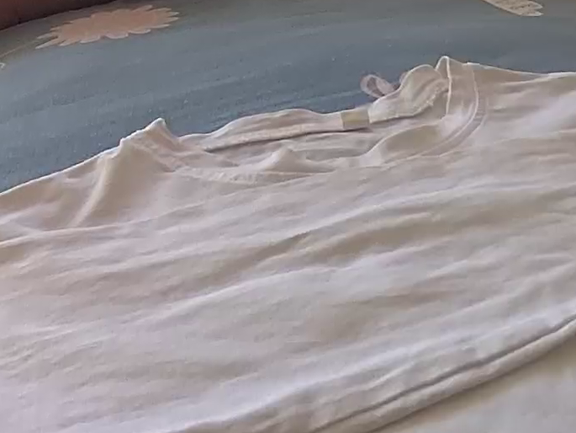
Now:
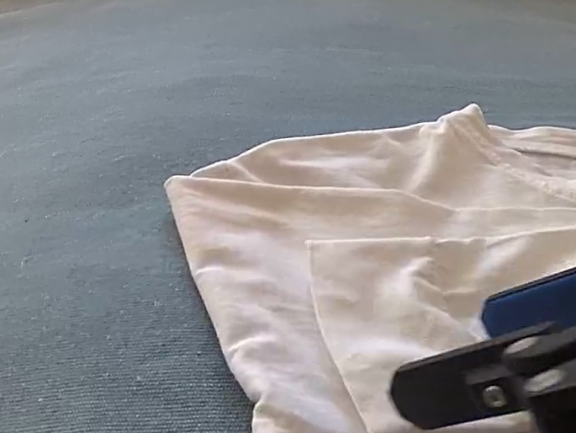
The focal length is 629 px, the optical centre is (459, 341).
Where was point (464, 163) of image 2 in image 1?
[140, 179]
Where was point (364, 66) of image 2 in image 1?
[73, 115]
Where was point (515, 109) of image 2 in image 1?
[216, 111]
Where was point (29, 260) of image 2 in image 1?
out of view
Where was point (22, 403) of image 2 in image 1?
out of view
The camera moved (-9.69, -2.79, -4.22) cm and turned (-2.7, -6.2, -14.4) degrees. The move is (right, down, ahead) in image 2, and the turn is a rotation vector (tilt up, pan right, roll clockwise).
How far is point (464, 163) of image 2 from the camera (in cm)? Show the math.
In image 1: (140, 179)
Lens distortion: too large to triangulate
Depth by eye ≈ 30.1 cm
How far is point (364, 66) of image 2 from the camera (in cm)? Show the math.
In image 1: (73, 115)
Lens distortion: too large to triangulate
Depth by eye ≈ 36.5 cm
